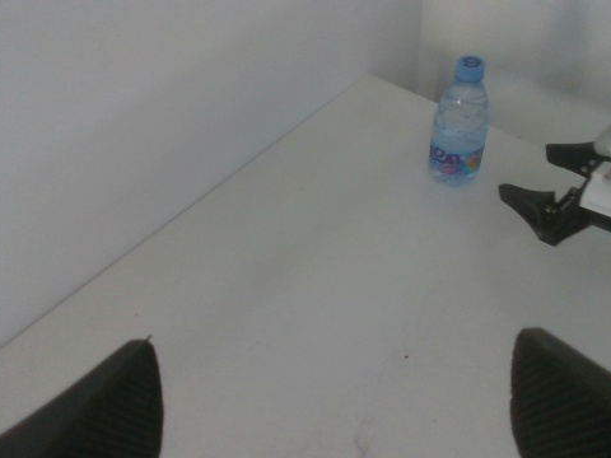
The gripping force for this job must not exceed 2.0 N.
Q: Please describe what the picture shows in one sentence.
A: The picture shows a clear plastic bottle with a blue cap standing on a pale surface near a corner, with part of a black and light-coloured device at the right edge and dark gripper parts at the bottom corners.
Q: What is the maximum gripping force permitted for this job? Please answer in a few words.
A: 2.0 N
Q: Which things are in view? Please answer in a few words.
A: Bottle, pale surface, walls, black device part, dark gripper parts
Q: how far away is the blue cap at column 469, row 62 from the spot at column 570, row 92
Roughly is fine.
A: 324 millimeters
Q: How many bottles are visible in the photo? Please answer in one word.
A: One
